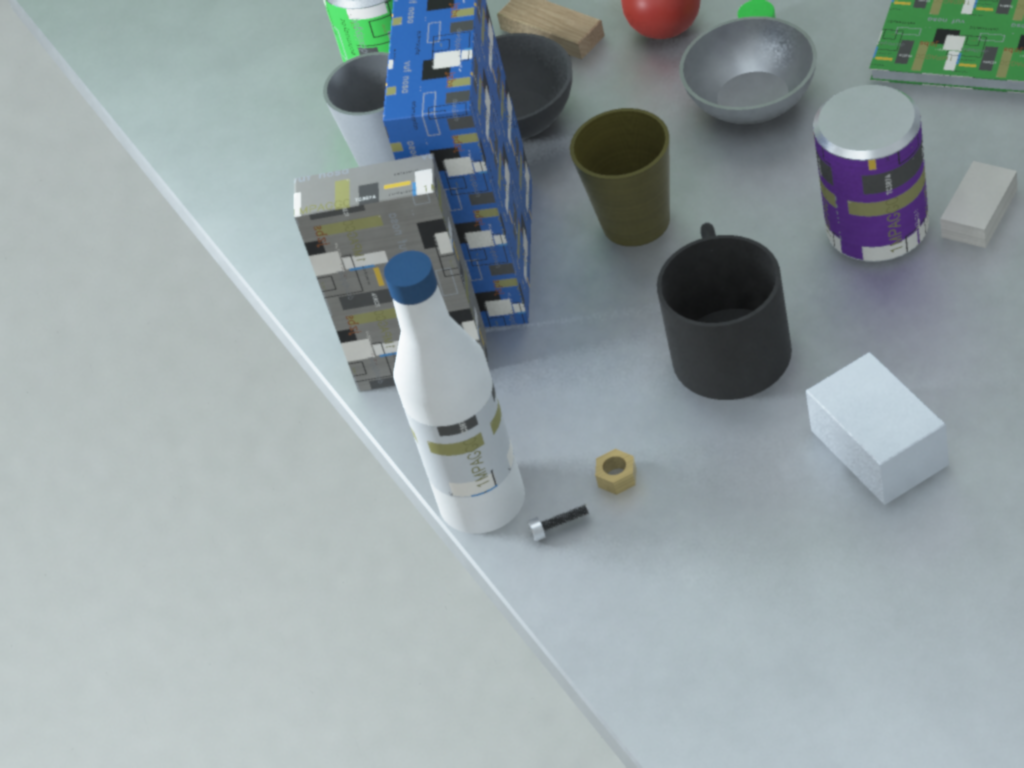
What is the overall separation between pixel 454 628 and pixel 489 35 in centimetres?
100.4

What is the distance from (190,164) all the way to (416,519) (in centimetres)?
83.0

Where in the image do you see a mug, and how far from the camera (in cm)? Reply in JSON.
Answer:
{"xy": [719, 295], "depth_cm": 165.4}

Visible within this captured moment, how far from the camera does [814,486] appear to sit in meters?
1.553

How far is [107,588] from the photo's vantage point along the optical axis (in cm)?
264.9

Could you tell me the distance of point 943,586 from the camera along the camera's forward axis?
1.482m

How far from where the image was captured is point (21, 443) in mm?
2822

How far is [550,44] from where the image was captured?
183.1 centimetres

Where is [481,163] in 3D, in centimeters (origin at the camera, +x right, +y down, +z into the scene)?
(-2.1, -14.9, 157.8)

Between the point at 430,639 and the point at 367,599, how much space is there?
96 millimetres

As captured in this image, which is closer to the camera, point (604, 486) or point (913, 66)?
point (604, 486)

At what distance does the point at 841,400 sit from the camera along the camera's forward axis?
1.540m

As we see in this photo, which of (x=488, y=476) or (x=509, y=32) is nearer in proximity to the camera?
(x=488, y=476)

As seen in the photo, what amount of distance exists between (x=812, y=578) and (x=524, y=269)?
1.125 feet

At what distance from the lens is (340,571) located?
2.601 meters

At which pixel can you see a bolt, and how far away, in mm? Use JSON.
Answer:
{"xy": [555, 521], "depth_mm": 1562}

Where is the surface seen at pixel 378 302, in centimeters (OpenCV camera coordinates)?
(-9.2, -5.6, 161.7)

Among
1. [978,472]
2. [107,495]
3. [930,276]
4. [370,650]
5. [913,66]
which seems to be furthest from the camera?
[107,495]

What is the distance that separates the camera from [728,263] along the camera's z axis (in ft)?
5.345
